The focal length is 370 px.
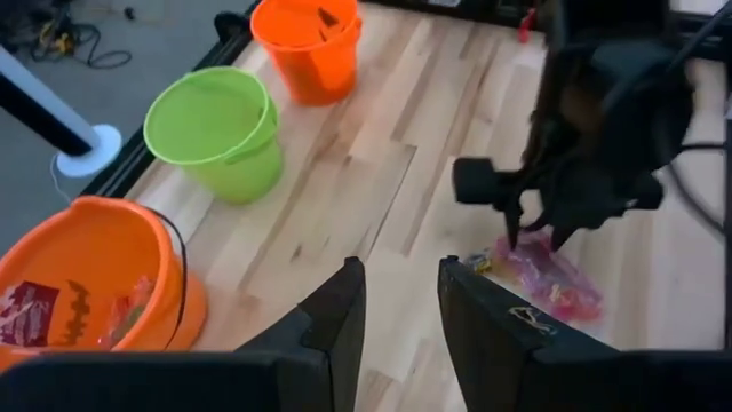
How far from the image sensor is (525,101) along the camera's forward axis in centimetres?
53.1

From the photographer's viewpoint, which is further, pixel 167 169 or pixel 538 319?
pixel 167 169

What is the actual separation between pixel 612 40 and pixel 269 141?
0.332m

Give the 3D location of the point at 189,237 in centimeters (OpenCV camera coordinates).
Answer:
(-23.4, 3.6, 47.9)

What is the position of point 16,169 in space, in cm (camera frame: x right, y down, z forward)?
(-166.3, -18.7, 172.9)

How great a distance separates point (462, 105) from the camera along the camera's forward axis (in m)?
0.539

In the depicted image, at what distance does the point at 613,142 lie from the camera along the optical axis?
0.231 meters

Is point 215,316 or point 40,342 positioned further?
point 215,316

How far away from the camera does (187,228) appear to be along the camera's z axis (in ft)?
1.590

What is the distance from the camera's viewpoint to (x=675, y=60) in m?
0.209

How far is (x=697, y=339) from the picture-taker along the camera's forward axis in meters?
0.363

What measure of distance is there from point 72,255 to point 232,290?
161 mm

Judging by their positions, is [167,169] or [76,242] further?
[167,169]

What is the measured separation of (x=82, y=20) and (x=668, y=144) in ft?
10.120

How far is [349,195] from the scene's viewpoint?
19.03 inches

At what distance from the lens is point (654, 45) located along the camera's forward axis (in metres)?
0.223

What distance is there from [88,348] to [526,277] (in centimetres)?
47.0
